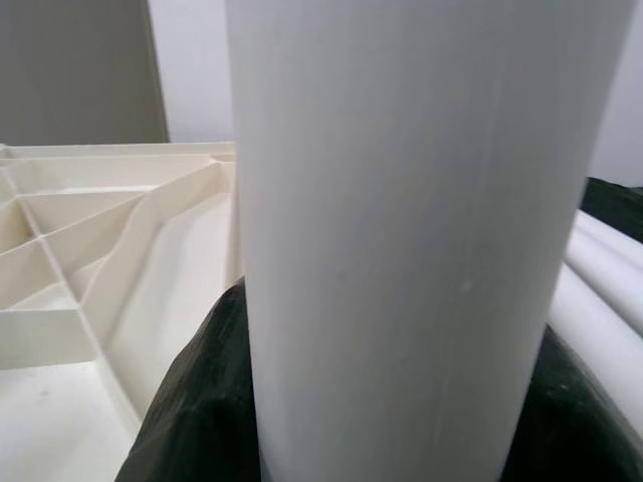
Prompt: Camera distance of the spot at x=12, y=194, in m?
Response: 0.339 m

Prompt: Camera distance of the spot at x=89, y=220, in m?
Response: 0.305 m

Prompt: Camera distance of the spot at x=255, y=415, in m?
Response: 0.059 m

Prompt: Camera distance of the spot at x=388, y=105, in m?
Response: 0.046 m

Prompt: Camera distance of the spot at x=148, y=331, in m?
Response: 0.250 m

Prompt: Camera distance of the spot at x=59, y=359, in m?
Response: 0.226 m

